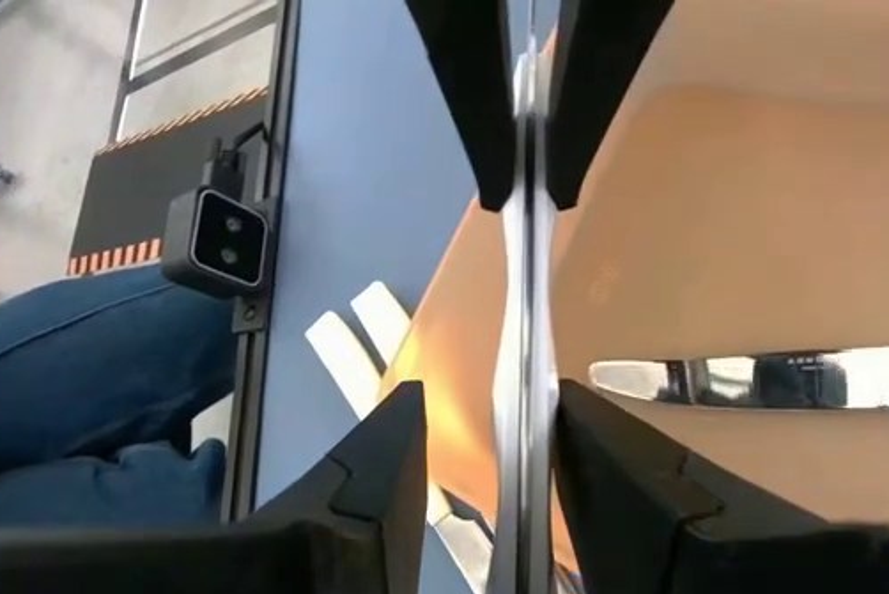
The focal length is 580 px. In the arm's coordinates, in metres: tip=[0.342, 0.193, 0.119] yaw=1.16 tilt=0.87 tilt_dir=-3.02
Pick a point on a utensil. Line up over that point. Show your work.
Utensil: pixel (525, 320)
Where the gripper would land: (626, 469)
Error right in the image ≈ 0.016 m (measured parallel to the ground, though from here the point appears left of the landing spot)
Error up in the image ≈ 0.010 m
Image right, in the arm's axes = (cos(yaw), sin(yaw)) = (cos(1.16), sin(1.16)) = (0.399, 0.917)
Image up, in the arm's axes = (-sin(yaw), cos(yaw)) = (-0.917, 0.399)
Move = error right × image right + error up × image up = 0.016 × (0.399, 0.917) + 0.010 × (-0.917, 0.399) = (-0.003, 0.019) m
New position = tip + move = (0.342, 0.193) + (-0.003, 0.019) = (0.339, 0.212) m
Length of the move = √((-0.003)² + 0.019²) = 0.019 m
Lined up before the move (within 0.02 m)? 0.019 < 0.02, so yes
